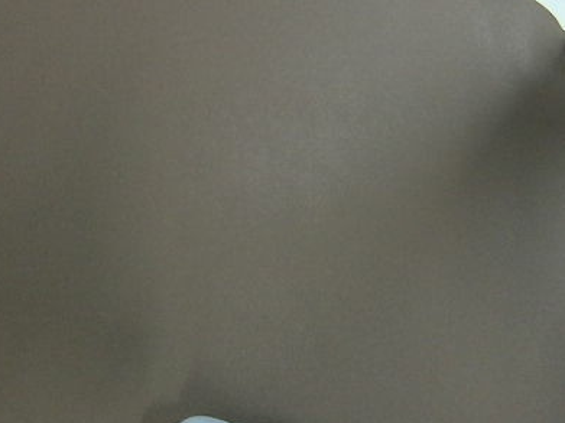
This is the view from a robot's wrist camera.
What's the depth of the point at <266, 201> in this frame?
That's 25.9 centimeters.
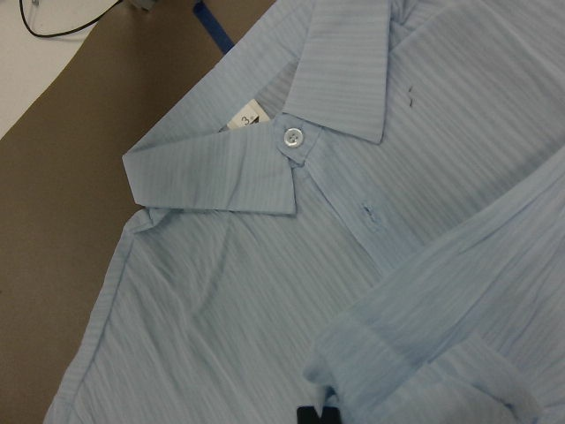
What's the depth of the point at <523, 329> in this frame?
That's 19.3 centimeters.
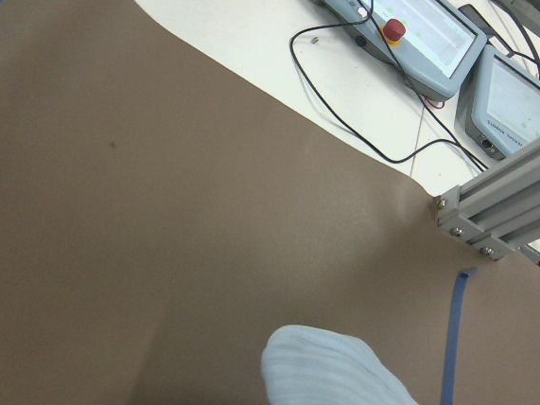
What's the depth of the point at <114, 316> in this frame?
That's 23.5 centimeters.
